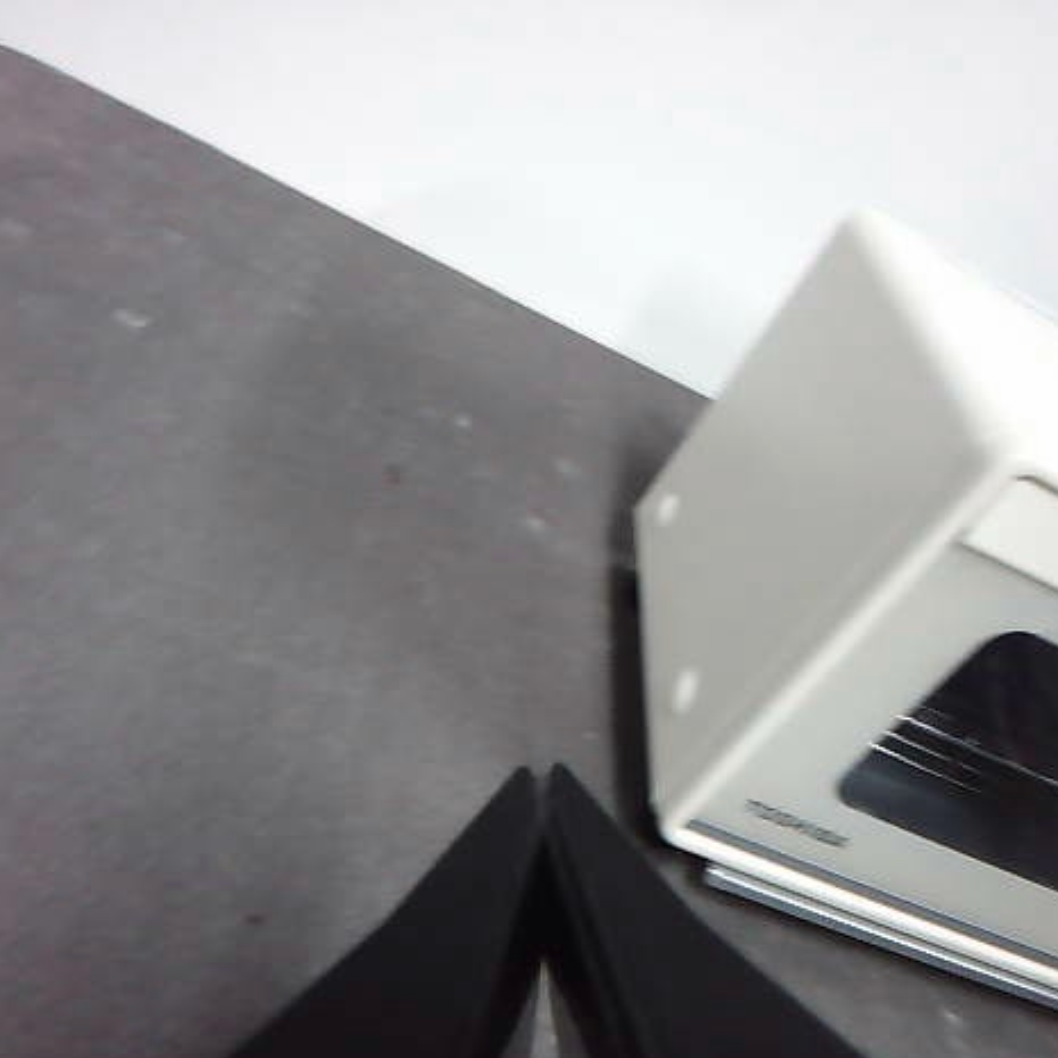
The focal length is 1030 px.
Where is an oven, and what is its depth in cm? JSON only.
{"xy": [868, 591], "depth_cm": 29.9}
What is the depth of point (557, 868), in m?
0.096
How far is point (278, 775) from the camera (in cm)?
33.9
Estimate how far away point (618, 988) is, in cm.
7.4
